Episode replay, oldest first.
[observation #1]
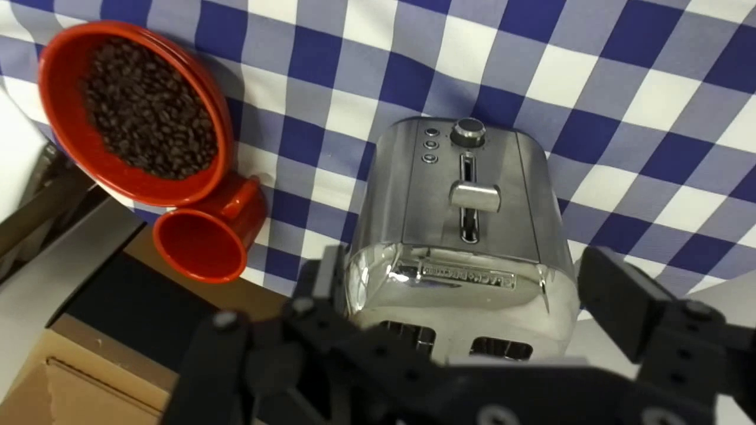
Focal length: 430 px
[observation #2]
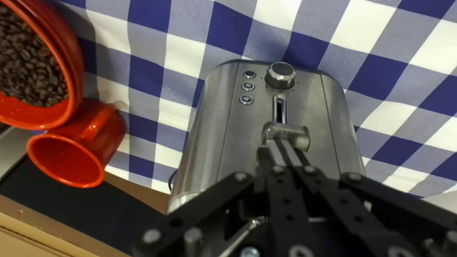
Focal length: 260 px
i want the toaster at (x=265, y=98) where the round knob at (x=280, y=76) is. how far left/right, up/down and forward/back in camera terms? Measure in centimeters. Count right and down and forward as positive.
1.3, -1.9, 0.4
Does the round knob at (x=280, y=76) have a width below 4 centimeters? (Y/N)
Y
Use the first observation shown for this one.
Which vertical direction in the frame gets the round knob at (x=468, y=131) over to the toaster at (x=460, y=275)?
down
